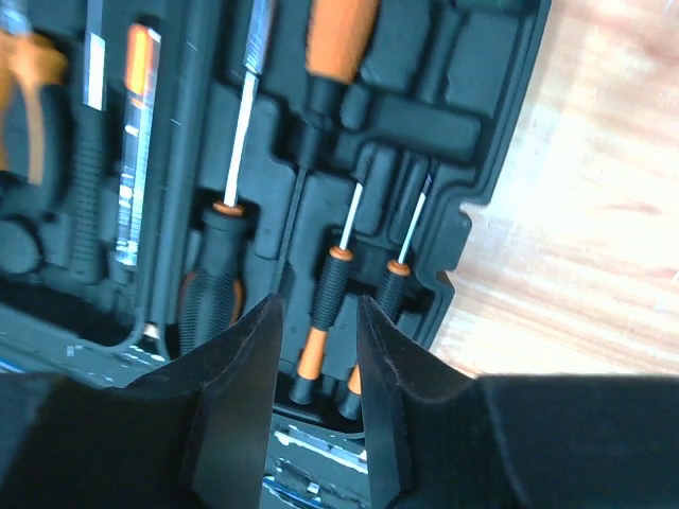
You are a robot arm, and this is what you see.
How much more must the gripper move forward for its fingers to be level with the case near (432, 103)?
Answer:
9.4 cm
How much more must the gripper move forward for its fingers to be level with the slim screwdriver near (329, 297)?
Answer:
3.9 cm
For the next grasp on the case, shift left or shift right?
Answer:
right
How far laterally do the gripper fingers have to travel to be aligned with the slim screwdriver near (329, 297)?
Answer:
0.3 cm right
